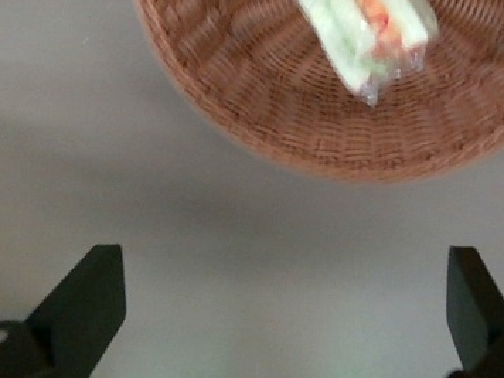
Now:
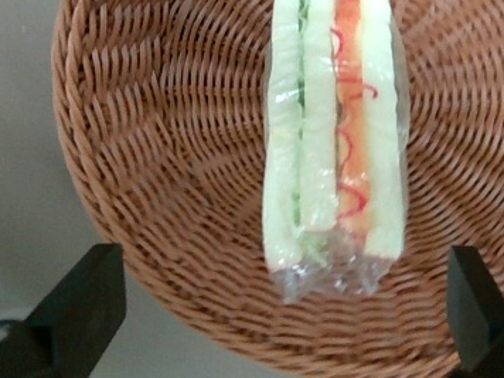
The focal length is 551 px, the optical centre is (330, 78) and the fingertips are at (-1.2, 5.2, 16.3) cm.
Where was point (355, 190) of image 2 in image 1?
[378, 15]
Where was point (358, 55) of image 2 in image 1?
out of view
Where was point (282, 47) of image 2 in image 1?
out of view
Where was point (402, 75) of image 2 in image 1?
out of view
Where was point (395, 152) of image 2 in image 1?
out of view
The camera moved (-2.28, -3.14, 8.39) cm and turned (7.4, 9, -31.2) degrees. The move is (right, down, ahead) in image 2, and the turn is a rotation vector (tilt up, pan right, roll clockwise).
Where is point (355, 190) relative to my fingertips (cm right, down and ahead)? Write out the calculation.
Same point in image 1: (378, 15)
Lens distortion: small
Corrected for the turn = (378, 15) rotated by (-7.4, -9, 31.2) degrees = (302, 94)
Shift in y = 94 - 190 = -96 px
Pixels from centre = 94 - 78 = 16 px
Depth = (focal length · move down - pixels from centre · move ahead) / shift = (551 · (-3.14) - 16 · 8.39) / (-96) = (-1730.14 - 134.24) / (-96) = -1864.38 / (-96) = 19.4 cm
Right of the camera = (x - centre x) · depth / focal length = (355 - 330) · 19.4 / 551 = 0.9 cm
Down from the camera = (y - centre y) · depth / focal length = (190 - 78) · 19.4 / 551 = 3.9 cm
Offset = (right, down, depth) - fingertips = (0.9, 3.9, 19.4) - (-1.2, 5.2, 16.3) = (2.1, -1.3, 3.1) cm
If I closed now, would that point be between the fingertips? no
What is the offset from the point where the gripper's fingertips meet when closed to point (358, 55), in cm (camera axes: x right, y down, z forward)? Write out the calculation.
Same point in image 1: out of view, so can't triangulate
Depth by eye ≈ 21.4 cm
Right of the camera = (x - centre x) · depth / focal length = (358 - 330) · 21.4 / 551 = 1.1 cm
Down from the camera = (y - centre y) · depth / focal length = (55 - 78) · 21.4 / 551 = -0.9 cm
Offset = (right, down, depth) - fingertips = (1.1, -0.9, 21.4) - (-1.2, 5.2, 16.3) = (2.3, -6.1, 5.1) cm
If I closed now, would that point be between the fingertips? no
